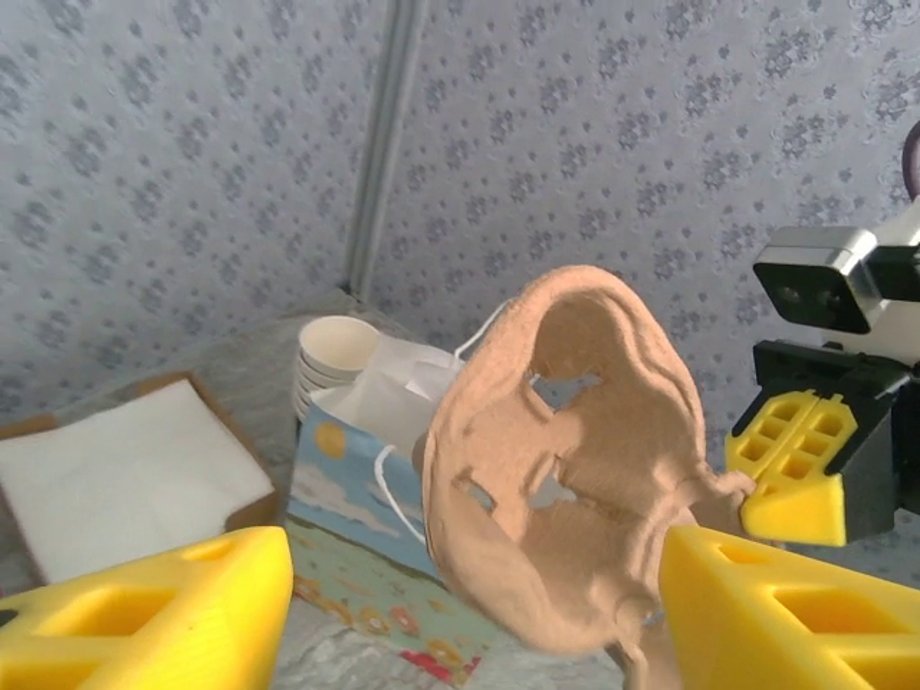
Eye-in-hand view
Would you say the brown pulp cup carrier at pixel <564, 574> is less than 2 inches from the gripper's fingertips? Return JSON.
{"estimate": false}
